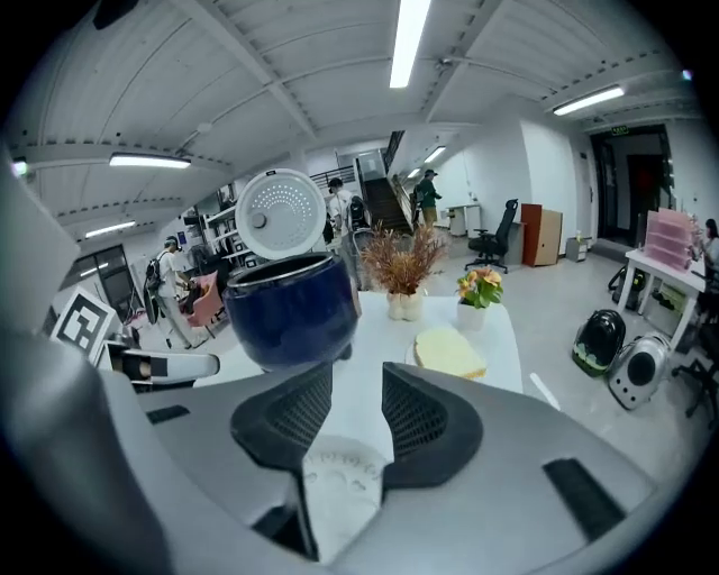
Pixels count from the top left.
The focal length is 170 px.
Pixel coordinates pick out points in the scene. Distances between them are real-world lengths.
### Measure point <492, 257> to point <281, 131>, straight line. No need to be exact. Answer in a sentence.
The distance is about 4.0 metres.

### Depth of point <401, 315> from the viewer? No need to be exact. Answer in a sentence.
I'd say 0.4 metres.

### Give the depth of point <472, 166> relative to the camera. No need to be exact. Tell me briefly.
Close to 2.9 metres.

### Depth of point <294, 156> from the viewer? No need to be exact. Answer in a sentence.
I'd estimate 2.6 metres.

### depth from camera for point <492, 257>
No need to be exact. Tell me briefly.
Maybe 2.2 metres.

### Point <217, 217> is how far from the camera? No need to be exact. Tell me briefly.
Around 2.6 metres.

